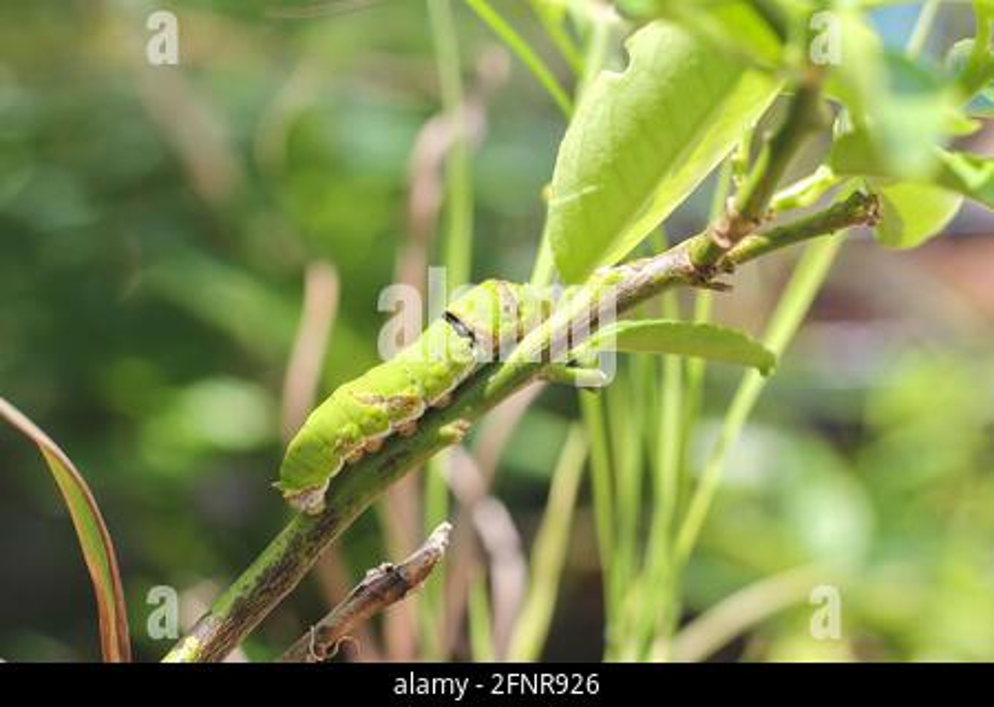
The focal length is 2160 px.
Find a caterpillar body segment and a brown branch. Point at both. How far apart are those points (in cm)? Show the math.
Caterpillar body segment: pixel (405, 387), depth ≈ 28.3 cm
Brown branch: pixel (369, 599), depth ≈ 27.6 cm
Offset in the image plane ≈ 2.7 cm
Depth offset = 28.3 - 27.6 = 0.7 cm
Straight-line distance = √(offset in the image plane² + depth offset²) = √(2.7² + 0.7²) = 2.8 cm
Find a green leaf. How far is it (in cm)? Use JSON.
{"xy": [646, 144], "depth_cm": 26.4}
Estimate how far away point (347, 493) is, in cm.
27.9
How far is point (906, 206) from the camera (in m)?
0.277
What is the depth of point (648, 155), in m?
0.265
